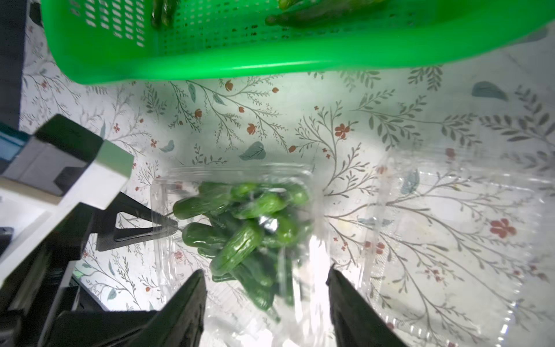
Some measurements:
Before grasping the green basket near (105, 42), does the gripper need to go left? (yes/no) Yes
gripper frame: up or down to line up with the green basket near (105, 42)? Up
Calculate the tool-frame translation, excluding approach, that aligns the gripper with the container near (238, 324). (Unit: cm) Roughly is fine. 4 centimetres to the left and 19 centimetres down
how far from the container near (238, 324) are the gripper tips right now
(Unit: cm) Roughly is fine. ~20 centimetres
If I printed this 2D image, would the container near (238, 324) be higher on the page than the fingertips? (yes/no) No
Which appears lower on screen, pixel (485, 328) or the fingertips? Pixel (485, 328)
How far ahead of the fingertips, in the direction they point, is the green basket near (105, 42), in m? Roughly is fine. ~0.18 metres
